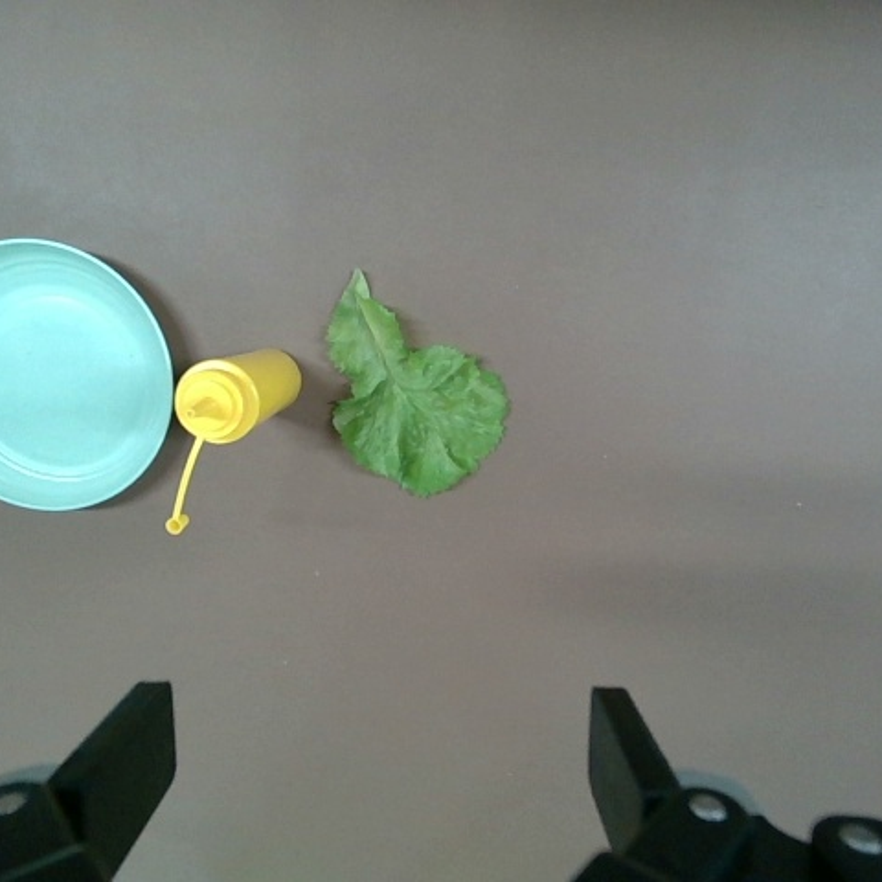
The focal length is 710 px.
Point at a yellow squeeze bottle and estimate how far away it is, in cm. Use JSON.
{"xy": [237, 394], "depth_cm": 39.1}
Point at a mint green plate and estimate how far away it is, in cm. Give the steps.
Position in the image: (35, 372)
Edges: (38, 239), (38, 509)
Size in pixels = 509 - 239 = 270 px
Physical size ~ 19.9 cm
Distance = focal length * physical size / size in pixels = 710 * 19.9 / 270 = 52.3 cm
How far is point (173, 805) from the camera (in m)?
0.614
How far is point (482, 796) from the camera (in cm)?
60.4
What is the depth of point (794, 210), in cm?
50.2
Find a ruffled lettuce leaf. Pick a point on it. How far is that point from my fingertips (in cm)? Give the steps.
Where the fingertips would meet: at (387, 702), depth ~ 16.4 cm
Ruffled lettuce leaf: at (418, 401), depth ~ 52.9 cm
Forward = object depth - fingertip depth = 52.9 - 16.4 = 36.5 cm
Right of the fingertips ~ -0.1 cm
Down from the fingertips ~ -9.1 cm
Total distance = sqrt(forward**2 + right**2 + down**2) = sqrt(36.5**2 + (-0.1)**2 + (-9.1)**2) = 37.6 cm
